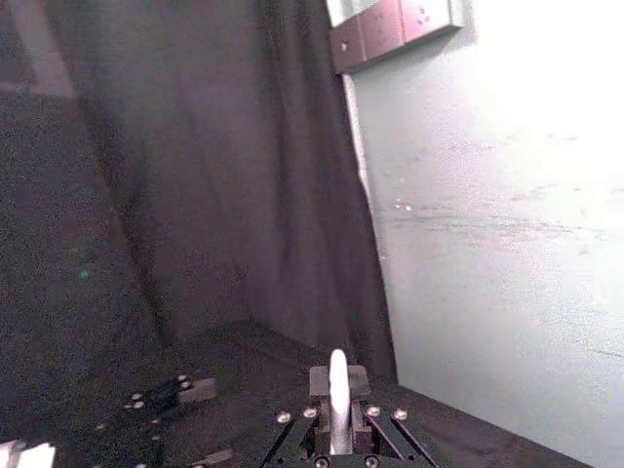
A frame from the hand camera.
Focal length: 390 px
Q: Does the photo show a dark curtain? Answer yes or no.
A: Yes
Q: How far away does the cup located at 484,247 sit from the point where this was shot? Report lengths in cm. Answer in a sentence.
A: The camera can't see the cup from here.
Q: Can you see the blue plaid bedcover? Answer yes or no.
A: No
